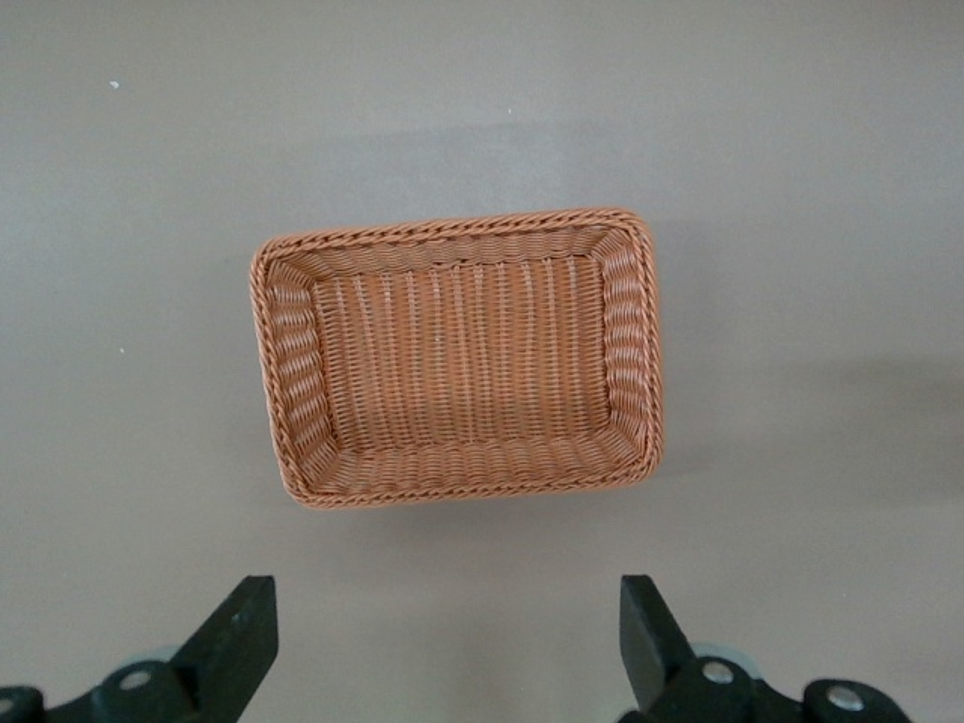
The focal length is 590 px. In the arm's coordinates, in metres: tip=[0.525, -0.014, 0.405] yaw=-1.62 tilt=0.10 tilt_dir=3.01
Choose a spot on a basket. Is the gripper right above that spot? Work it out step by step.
Basket: pixel (460, 357)
Going straight down, the gripper lands at: (479, 356)
Offset right in the image ≈ -0.018 m
Offset up in the image ≈ -0.002 m
Image right, in the arm's axes = (cos(yaw), sin(yaw)) = (cos(-1.62), sin(-1.62)) = (-0.049, -0.999)
Image up, in the arm's axes = (-sin(yaw), cos(yaw)) = (0.999, -0.049)
Move = offset right × image right + offset up × image up = -0.018 × (-0.049, -0.999) + (-0.002) × (0.999, -0.049) = (-0.001, 0.018) m
Target = tip + move = (0.525, -0.014) + (-0.001, 0.018) = (0.524, 0.004) m
Length of the move = √((-0.001)² + 0.018²) = 0.018 m
Lined up (within 0.02 m)? 0.018 < 0.02, so yes
